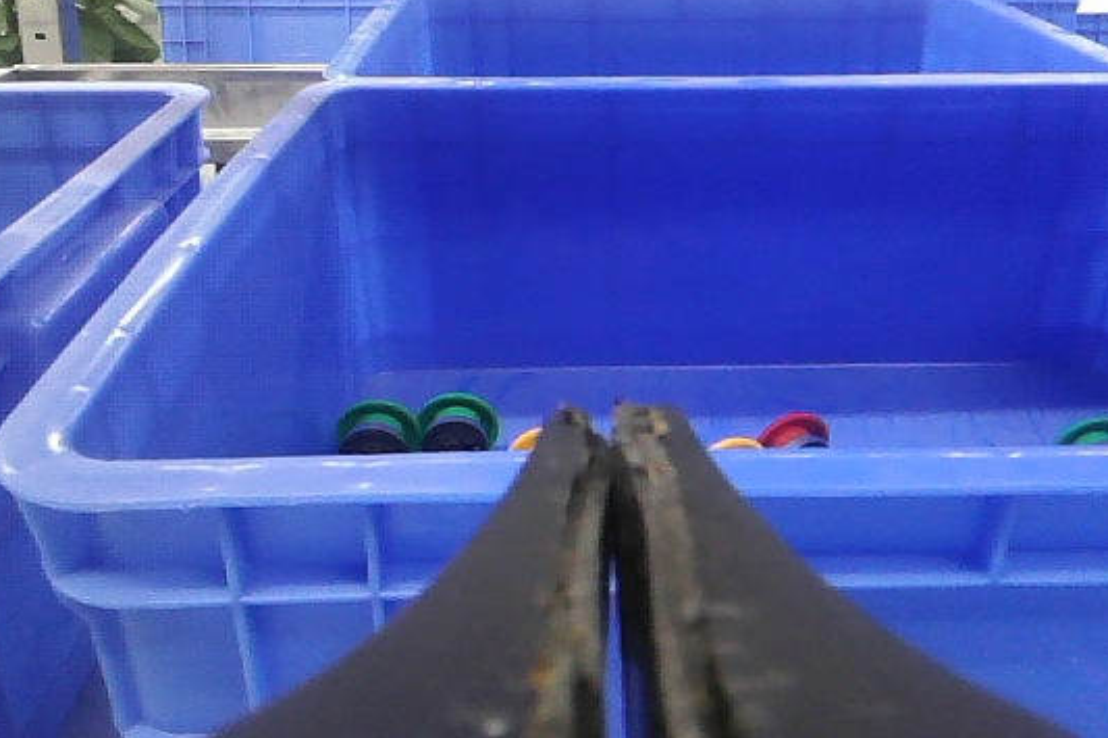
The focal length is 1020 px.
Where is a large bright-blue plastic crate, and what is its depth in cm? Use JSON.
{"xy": [441, 30], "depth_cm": 79.0}
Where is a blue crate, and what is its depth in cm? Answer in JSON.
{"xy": [967, 265], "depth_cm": 53.6}
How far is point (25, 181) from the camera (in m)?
0.50
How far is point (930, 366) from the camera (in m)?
0.56
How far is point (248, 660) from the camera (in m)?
0.22
